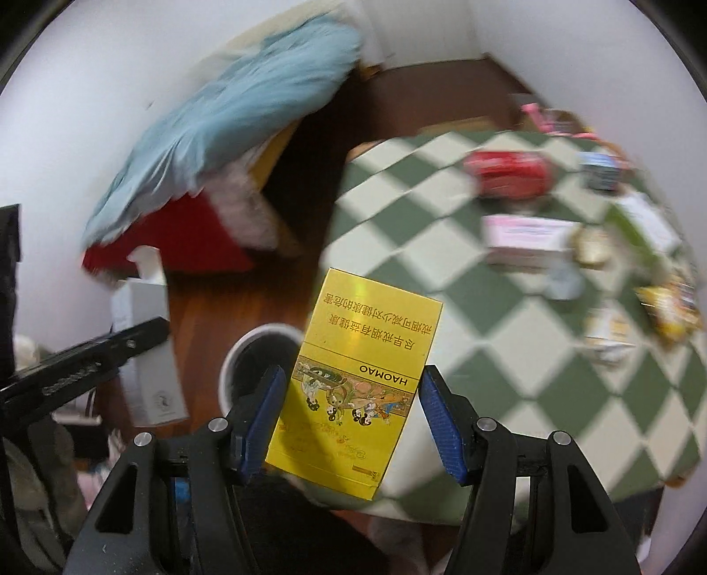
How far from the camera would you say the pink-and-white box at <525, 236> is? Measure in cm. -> 24 cm
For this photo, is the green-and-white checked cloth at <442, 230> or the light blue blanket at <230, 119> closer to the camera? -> The green-and-white checked cloth
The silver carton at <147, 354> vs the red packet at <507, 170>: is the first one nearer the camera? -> Yes
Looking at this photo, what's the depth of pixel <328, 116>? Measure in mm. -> 1530 mm
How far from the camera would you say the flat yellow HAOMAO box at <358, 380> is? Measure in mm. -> 109 mm
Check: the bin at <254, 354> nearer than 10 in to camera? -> No
